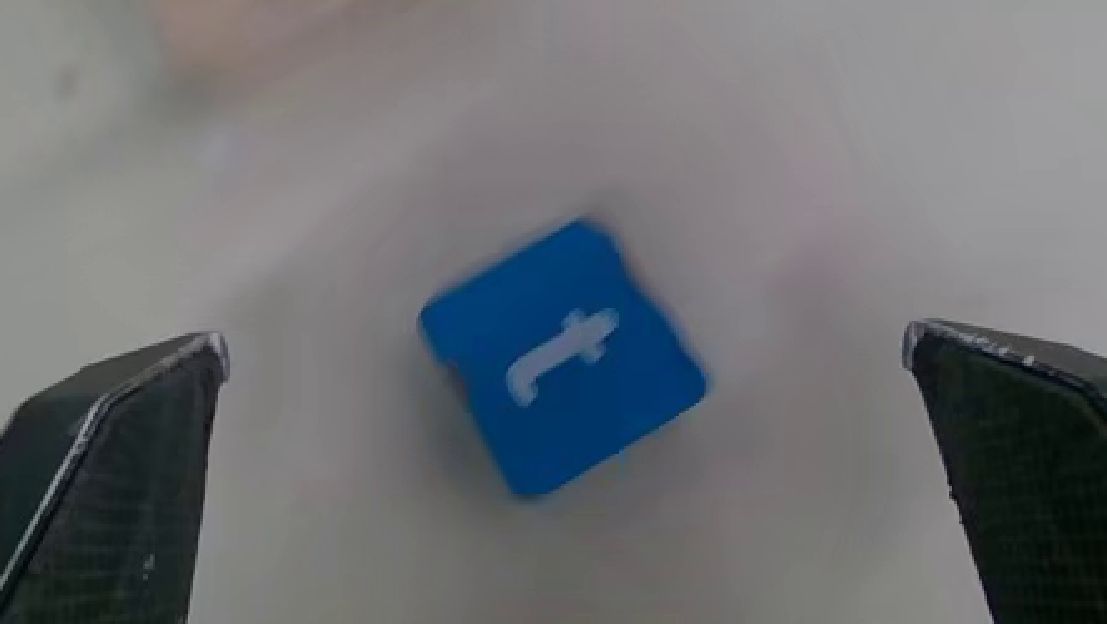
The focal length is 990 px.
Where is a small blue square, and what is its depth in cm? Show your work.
Pixel: (567, 362)
Opposite edges: (505, 259), (618, 449)
Size in the image = √((618 - 505)² + (449 - 259)²) = 221 px
Real size ≈ 3.0 cm
Distance = focal length · real size / size in the image = 990 · 3.0 / 221 = 13.4 cm
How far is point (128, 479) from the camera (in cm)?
7.6
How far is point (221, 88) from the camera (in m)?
0.152
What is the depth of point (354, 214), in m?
0.144
